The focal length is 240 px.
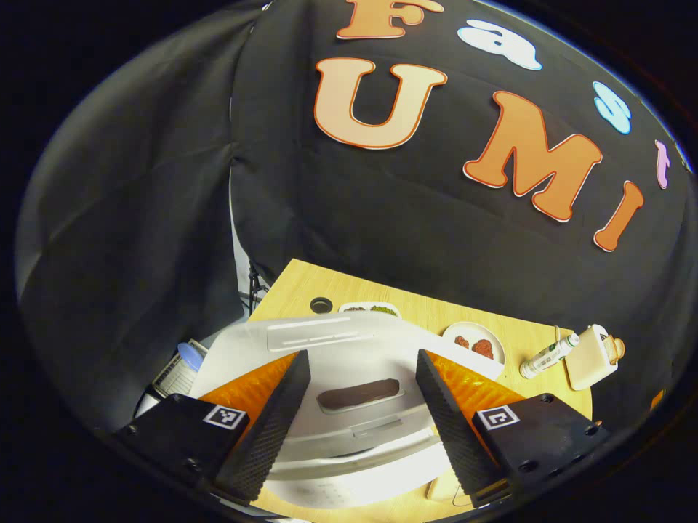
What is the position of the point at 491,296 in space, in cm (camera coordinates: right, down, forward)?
(49.1, 13.7, 68.5)

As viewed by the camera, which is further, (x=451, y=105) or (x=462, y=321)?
(x=462, y=321)

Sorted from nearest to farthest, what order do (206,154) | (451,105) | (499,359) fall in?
(451,105), (499,359), (206,154)

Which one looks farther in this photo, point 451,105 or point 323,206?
point 323,206

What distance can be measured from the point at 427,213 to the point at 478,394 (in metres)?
0.564

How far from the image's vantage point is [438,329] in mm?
556

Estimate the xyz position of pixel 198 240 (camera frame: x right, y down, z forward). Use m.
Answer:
(-0.498, -0.079, 0.652)

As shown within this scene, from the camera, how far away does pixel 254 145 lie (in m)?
0.588

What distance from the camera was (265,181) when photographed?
68.2 cm

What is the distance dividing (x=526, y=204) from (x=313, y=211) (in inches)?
24.43

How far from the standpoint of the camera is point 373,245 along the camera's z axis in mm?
707

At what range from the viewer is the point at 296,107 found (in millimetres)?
495

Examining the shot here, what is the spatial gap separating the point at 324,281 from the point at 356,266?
17.3 cm

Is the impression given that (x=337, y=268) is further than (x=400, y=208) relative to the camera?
Yes

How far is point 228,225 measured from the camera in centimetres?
77.6

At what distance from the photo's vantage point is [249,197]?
2.386ft

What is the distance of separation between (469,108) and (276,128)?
0.514 metres

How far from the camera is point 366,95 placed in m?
0.420

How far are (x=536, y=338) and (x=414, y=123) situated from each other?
81.6 cm

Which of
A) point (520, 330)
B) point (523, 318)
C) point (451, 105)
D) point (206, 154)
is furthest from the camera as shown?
point (523, 318)

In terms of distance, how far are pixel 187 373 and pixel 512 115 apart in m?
1.628

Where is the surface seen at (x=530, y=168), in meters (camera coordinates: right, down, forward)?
(0.439, -0.264, 0.396)

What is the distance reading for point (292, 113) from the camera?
0.509 m
